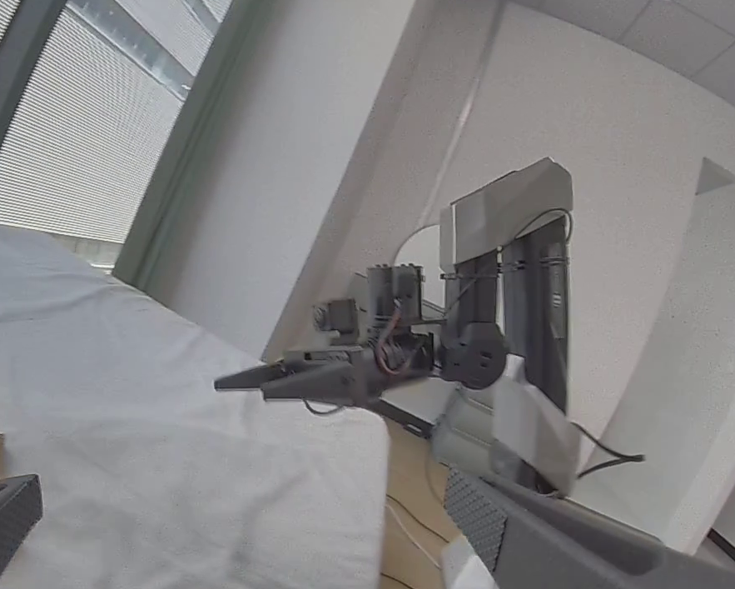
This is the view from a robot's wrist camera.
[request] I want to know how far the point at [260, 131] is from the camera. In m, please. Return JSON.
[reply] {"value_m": 2.06}
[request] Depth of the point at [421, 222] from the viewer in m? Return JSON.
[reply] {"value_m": 2.79}
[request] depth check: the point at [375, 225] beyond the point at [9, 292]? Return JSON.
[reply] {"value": true}
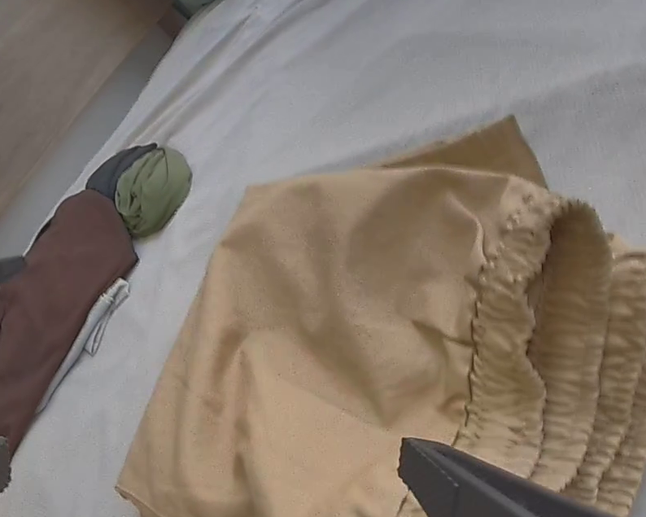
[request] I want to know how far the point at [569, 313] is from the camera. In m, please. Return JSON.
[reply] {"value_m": 0.14}
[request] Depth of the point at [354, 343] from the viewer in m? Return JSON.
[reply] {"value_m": 0.19}
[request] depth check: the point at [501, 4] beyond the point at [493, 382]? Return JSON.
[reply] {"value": true}
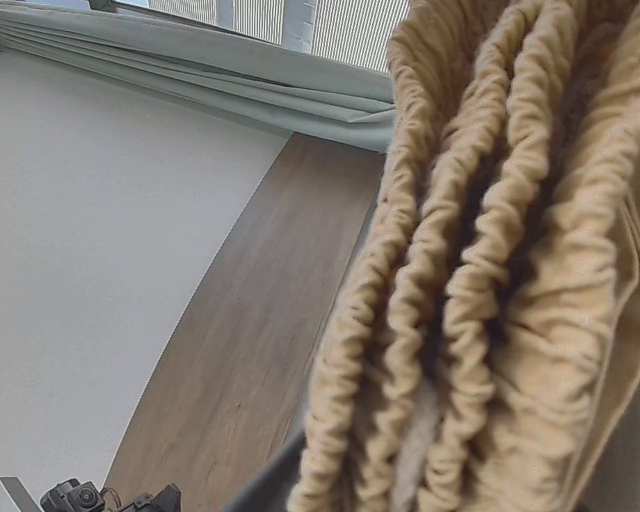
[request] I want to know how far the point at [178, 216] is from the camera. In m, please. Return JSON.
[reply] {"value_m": 1.22}
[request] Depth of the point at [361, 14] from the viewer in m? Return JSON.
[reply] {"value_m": 0.98}
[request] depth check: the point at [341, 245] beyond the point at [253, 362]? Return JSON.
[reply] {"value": true}
